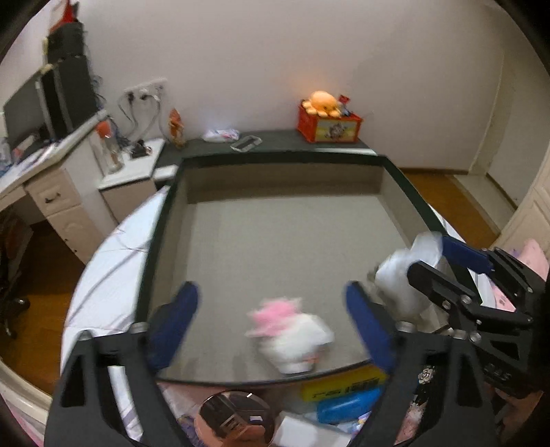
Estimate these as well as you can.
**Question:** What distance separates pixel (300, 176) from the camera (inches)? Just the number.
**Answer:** 10.4

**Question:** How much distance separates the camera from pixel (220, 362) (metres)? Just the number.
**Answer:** 0.137

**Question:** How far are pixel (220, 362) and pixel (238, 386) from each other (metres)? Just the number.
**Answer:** 0.056

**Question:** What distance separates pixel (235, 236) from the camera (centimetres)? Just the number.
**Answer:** 22.2

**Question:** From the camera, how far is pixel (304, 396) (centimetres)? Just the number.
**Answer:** 11.7

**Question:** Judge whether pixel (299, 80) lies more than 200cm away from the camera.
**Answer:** No.

